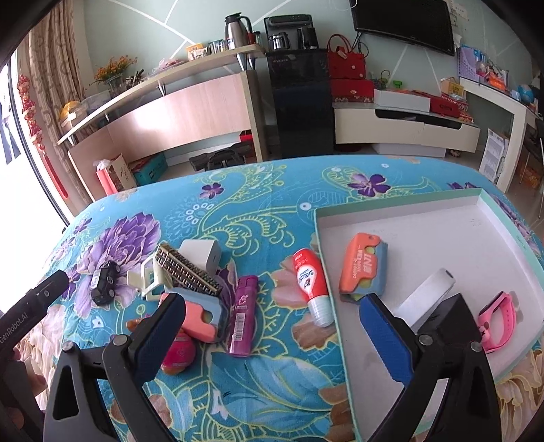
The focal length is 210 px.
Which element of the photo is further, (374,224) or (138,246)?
(138,246)

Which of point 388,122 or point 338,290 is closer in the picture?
point 338,290

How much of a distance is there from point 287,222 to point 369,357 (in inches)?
7.02

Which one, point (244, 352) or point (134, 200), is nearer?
point (244, 352)

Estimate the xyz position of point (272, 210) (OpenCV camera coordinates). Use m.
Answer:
(0.000, -0.013, 0.278)

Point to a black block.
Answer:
(454, 318)

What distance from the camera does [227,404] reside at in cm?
11.4

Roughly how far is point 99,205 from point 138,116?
46.23 inches

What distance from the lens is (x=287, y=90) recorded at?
0.983 m

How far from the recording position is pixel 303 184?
309 millimetres

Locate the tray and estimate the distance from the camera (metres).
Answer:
(402, 204), 0.226 metres

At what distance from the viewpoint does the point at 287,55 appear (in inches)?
33.06

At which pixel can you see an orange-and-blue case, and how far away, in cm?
(363,267), 17.0 cm

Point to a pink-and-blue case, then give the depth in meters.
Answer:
[203, 317], 0.162 meters

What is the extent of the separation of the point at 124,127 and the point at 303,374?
1784mm

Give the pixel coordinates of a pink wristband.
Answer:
[496, 322]

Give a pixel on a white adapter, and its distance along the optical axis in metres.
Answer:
(200,255), 0.213 metres

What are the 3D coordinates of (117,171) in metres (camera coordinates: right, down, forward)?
(-1.018, -0.349, 1.101)

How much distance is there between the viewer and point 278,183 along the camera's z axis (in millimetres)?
320

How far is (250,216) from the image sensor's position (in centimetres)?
27.6

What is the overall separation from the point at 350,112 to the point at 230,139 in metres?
0.882

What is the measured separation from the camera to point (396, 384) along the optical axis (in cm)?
10.4

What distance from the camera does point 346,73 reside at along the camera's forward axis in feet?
3.468
